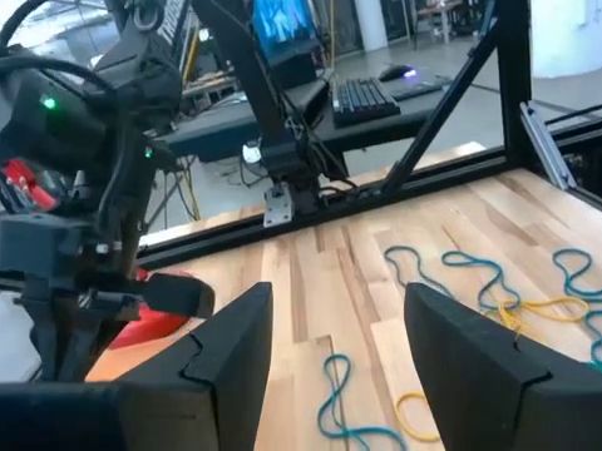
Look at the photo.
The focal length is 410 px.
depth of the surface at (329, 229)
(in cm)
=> 66.4 centimetres
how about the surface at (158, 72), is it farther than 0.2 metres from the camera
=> yes
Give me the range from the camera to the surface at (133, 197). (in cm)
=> 30.8 centimetres
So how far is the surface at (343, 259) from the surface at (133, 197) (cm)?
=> 33.0 centimetres
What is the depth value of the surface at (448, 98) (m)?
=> 0.618 metres
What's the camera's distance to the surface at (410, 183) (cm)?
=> 69.0 centimetres
